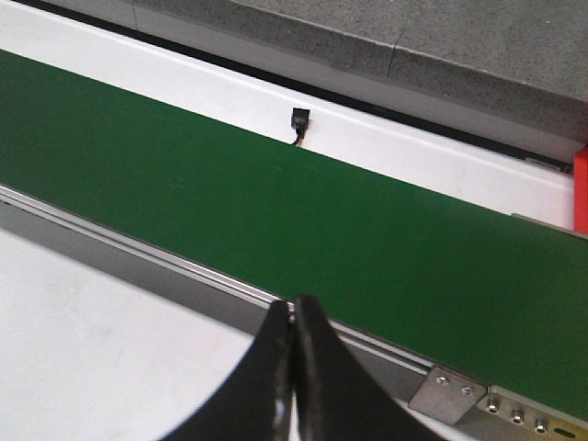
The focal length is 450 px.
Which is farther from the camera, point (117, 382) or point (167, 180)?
point (167, 180)

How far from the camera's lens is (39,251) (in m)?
0.397

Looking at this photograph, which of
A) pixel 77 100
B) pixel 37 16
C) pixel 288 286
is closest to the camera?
pixel 288 286

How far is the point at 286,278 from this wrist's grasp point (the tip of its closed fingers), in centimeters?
19.6

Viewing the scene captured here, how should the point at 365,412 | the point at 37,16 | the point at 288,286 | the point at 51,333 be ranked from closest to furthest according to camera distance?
the point at 365,412 → the point at 288,286 → the point at 51,333 → the point at 37,16

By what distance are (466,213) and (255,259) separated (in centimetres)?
17.3

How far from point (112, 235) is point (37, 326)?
0.098 meters

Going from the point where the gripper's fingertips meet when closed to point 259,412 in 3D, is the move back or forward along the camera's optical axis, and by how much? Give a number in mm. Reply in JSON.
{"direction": "back", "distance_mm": 50}

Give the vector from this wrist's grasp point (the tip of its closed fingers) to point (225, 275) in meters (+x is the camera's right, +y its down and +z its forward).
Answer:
(-0.048, 0.013, 0.194)

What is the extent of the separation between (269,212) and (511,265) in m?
0.182

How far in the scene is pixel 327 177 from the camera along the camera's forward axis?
0.379m

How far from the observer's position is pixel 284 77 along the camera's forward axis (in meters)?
0.587

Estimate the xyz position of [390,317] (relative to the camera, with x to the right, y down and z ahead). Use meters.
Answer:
(0.065, 0.070, 0.297)

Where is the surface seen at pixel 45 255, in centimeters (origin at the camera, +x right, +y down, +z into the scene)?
(-21.3, 4.0, 39.5)

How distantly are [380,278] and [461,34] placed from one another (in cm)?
33.4

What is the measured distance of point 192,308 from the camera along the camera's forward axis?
0.363m

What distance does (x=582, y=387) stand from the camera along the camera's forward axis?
0.902 ft

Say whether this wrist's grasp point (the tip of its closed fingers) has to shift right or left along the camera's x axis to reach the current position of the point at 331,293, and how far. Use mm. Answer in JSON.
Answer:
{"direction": "right", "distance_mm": 24}

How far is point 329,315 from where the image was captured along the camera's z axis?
29.6 cm

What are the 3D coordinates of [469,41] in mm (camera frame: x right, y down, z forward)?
(195, -183, 498)

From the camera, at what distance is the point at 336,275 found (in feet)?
1.038

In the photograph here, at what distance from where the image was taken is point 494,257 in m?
0.335

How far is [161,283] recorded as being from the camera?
13.93 inches

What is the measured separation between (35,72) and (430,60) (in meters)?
0.400

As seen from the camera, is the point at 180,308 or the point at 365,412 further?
the point at 180,308

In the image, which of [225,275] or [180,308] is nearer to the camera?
[225,275]

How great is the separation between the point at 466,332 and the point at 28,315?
0.325 metres
